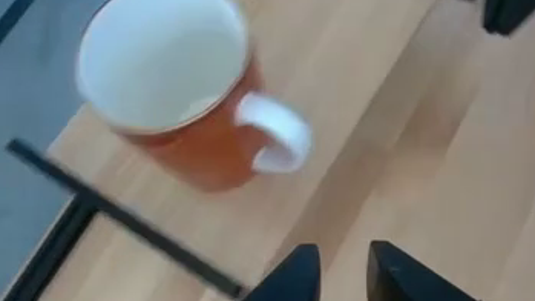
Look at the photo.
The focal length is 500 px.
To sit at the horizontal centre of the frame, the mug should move right.
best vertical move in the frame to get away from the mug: down
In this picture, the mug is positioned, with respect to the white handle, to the left.
